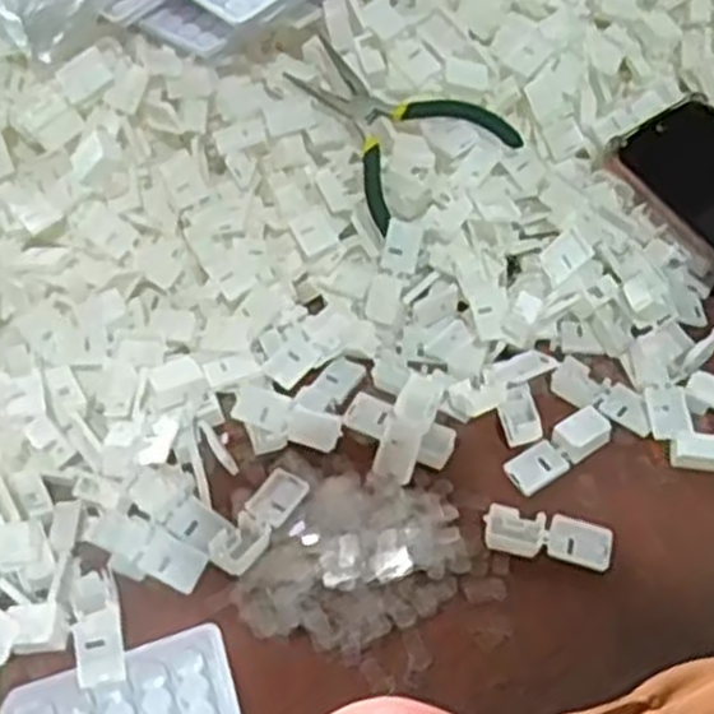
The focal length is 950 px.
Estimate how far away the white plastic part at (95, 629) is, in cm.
40.9
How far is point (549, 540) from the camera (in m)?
0.424
